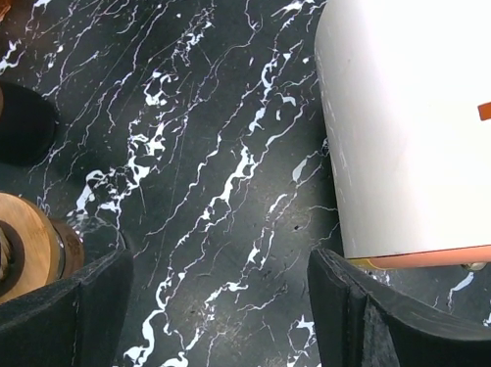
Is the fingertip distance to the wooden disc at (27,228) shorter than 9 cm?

No.

